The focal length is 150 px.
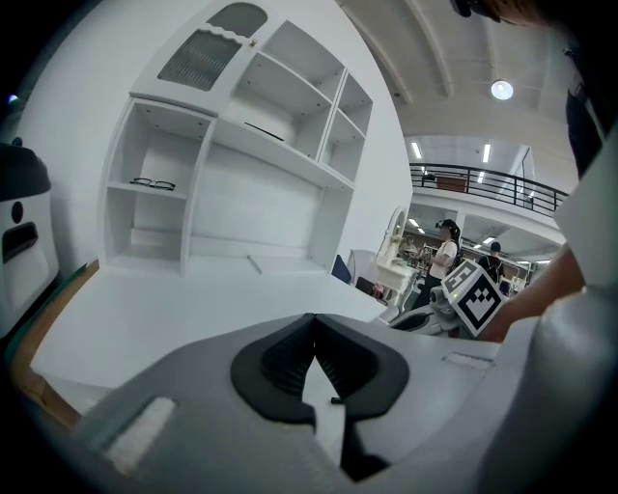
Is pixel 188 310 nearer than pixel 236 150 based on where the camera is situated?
Yes

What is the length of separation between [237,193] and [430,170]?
17.260 feet

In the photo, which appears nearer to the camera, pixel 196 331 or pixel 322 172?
pixel 196 331

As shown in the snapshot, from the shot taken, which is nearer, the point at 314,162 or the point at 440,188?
the point at 314,162

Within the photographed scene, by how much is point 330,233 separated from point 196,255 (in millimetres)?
712

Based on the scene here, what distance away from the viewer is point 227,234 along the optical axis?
65.6cm

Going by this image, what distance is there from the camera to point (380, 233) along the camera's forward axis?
5.571 ft

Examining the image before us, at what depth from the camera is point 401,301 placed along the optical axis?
69.19 inches

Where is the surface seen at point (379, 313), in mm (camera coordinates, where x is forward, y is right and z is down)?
(515, 273, 276)

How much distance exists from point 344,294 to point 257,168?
2.375 feet

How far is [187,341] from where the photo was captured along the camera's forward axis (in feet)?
0.644

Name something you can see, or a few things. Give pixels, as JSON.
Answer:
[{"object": "round ceiling light", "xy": [501, 89]}, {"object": "railed balcony", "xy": [483, 186]}]

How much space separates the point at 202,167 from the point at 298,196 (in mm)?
542

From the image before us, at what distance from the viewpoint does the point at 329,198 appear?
0.888 meters

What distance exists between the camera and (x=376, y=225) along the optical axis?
1543 mm

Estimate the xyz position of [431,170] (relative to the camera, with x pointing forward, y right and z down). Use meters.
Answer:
(3.397, 3.633, -2.227)

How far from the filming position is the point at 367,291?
1.309 m

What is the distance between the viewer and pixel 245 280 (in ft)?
1.645
